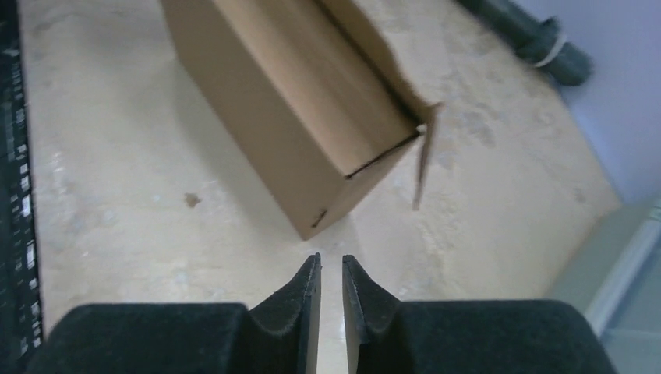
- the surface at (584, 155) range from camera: 51.5 cm
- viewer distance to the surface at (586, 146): 52.3 cm
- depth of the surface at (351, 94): 20.1 cm
